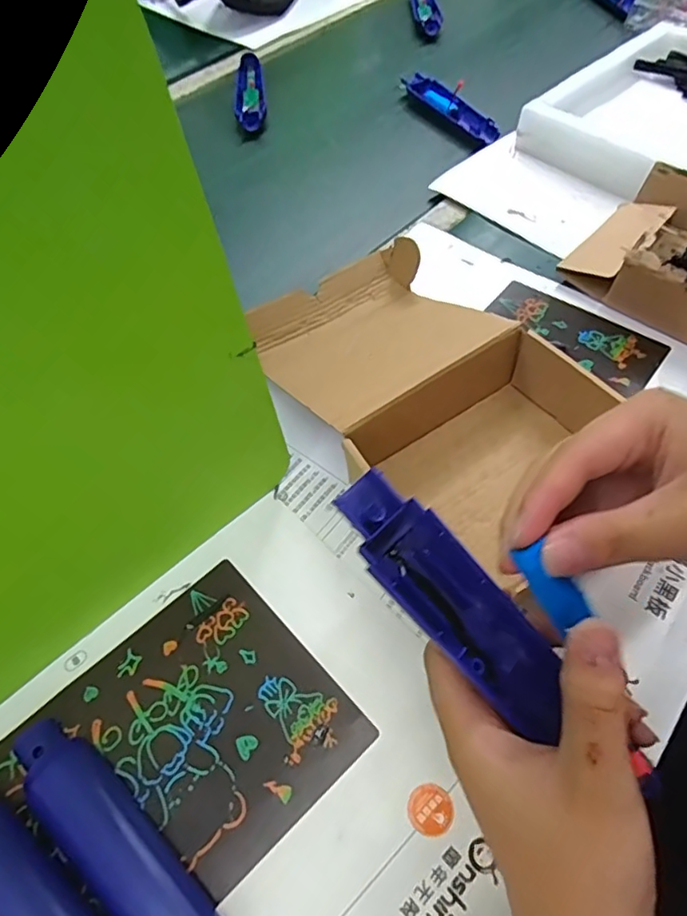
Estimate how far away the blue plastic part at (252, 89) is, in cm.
72.8
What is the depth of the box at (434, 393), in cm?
42.1
